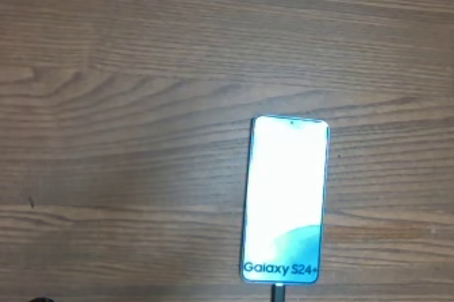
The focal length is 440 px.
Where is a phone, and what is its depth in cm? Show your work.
Pixel: (287, 179)
Edge pixels: (279, 282), (290, 118)
Apparent size = sqrt((290 - 279)**2 + (282 - 118)**2) = 164 px
True size ~ 15.6 cm
Distance = focal length * true size / apparent size = 440 * 15.6 / 164 = 41.9 cm
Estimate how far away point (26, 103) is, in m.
0.39
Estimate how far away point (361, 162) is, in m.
0.44
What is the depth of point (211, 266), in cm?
40.8
